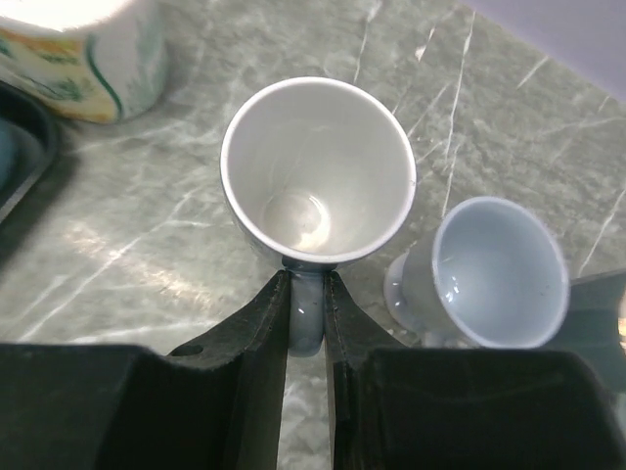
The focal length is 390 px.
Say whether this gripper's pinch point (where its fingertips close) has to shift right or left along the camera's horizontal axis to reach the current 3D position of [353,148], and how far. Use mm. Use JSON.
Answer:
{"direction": "right", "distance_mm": 19}

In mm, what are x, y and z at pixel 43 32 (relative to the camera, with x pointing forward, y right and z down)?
(190, -138, -100)

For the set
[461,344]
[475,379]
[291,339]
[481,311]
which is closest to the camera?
[475,379]

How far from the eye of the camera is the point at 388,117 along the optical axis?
0.14 m

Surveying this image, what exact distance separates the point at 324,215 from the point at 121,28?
0.503ft

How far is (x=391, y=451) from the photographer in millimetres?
29

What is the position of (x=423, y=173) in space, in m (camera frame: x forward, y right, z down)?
(0.329, 0.088, -0.051)

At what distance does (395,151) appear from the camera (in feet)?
0.48

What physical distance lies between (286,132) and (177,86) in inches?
7.39

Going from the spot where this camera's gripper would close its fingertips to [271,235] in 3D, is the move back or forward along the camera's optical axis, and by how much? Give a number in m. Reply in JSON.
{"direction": "forward", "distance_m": 0.029}

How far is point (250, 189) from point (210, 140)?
15.4 cm

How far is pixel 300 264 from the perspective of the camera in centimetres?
13.4

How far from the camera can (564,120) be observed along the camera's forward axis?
38.8 centimetres

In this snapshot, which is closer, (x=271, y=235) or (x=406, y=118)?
(x=271, y=235)

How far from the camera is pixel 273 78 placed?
0.32 m

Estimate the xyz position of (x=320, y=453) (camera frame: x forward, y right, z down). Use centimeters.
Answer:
(25.2, 0.0, 14.5)

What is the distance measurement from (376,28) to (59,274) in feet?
1.09

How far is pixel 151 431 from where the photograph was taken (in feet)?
0.12

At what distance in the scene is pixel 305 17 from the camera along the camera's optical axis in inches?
13.57

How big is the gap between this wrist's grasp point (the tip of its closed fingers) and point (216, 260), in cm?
13.7

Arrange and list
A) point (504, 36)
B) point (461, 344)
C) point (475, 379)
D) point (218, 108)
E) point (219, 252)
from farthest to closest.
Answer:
point (504, 36)
point (218, 108)
point (219, 252)
point (461, 344)
point (475, 379)

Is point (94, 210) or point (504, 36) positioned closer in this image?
point (94, 210)

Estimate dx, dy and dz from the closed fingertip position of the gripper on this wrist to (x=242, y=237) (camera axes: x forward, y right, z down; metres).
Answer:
(0.128, -0.051, -0.015)

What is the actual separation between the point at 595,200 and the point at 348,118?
33.5 cm

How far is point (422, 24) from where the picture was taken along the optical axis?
0.38m

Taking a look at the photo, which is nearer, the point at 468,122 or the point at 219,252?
the point at 219,252
